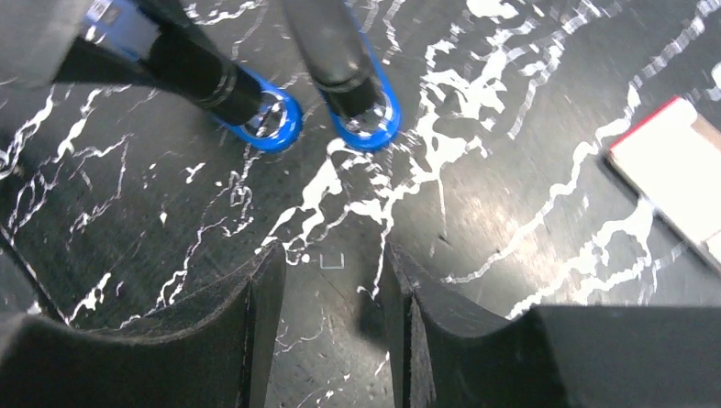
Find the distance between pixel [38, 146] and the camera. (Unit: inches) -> Pixel [38, 146] sits about 10.8 in away.
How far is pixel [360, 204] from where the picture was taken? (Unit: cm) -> Approximately 21.9 cm.
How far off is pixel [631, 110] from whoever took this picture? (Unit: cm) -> Depth: 19.6 cm.
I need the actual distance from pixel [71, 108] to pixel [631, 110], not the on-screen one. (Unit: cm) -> roughly 34.6 cm
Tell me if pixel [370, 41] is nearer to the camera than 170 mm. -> No.
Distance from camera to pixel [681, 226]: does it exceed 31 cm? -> No.
